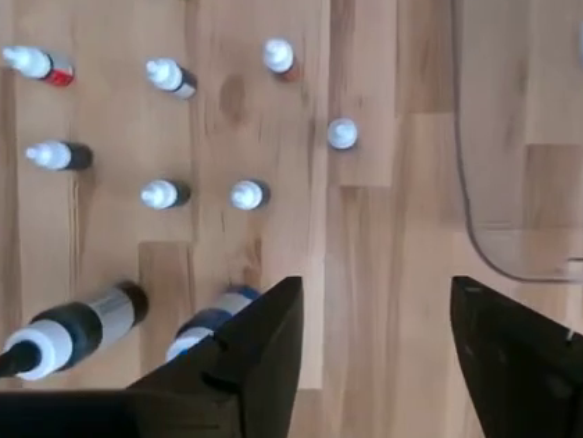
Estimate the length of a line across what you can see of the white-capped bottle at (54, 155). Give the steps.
True size ≈ 4.3 cm
Edge pixels: (25, 155), (92, 155)
Apparent size = 92 - 25 = 67 px
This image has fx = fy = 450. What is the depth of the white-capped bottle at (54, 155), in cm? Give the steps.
Depth = focal length · true size / apparent size = 450 · 4.3 / 67 = 28.9 cm
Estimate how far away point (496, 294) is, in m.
0.093
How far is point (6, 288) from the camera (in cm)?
32.3
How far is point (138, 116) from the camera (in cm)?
31.0
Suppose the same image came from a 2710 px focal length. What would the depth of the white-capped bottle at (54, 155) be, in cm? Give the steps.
Depth = focal length · true size / apparent size = 2710 · 4.3 / 67 = 173.9 cm
